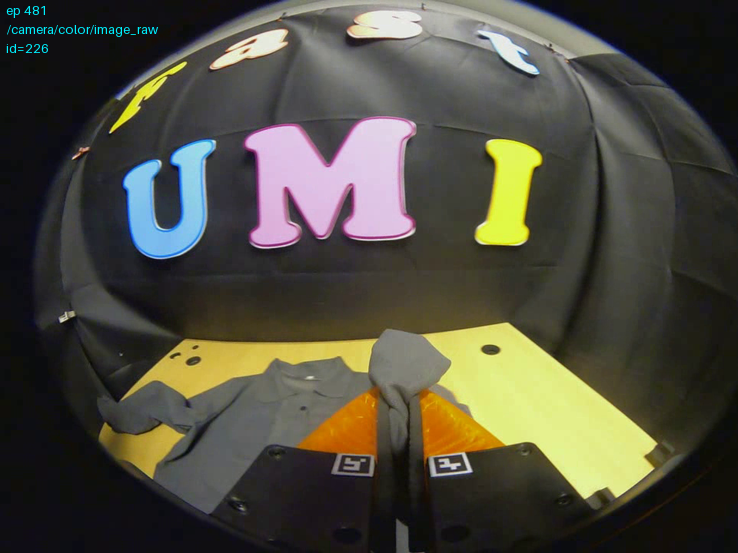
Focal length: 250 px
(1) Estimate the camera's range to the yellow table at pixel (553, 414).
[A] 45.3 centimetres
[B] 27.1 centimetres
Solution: B
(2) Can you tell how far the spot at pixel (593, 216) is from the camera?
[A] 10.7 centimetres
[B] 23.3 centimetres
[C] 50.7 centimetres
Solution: C
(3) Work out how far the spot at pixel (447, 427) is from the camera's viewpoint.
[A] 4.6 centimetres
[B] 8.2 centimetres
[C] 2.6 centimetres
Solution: B
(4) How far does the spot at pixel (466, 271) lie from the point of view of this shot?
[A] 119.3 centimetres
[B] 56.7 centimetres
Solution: B
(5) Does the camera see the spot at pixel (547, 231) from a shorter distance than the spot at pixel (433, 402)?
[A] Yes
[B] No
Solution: B
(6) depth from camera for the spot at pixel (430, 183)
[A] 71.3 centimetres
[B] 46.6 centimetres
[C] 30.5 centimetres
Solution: B
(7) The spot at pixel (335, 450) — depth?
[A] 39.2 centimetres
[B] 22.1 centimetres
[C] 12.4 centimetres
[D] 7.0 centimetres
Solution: D
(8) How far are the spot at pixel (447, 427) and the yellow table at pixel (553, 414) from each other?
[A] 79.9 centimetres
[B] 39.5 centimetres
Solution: B
